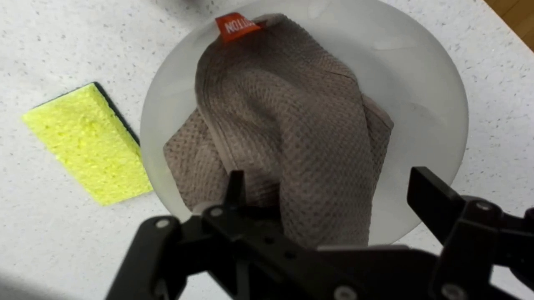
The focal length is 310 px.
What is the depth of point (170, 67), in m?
0.167
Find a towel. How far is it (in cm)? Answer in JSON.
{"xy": [308, 112], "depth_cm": 16.6}
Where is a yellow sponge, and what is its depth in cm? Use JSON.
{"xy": [89, 143], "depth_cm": 27.3}
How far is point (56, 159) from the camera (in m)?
0.304
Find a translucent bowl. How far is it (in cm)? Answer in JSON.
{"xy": [434, 96], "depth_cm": 17.6}
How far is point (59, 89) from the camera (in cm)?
26.6
